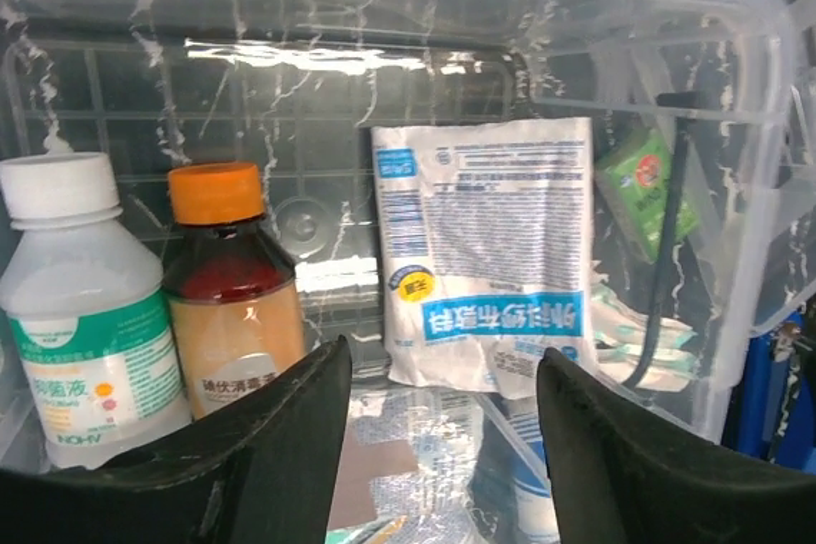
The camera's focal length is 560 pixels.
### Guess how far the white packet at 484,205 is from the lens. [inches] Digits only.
8.4

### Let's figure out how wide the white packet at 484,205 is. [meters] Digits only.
0.082

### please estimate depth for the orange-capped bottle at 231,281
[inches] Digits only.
7.1

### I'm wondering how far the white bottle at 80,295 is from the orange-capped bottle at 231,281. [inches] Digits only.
1.7

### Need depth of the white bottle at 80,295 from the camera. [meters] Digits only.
0.164

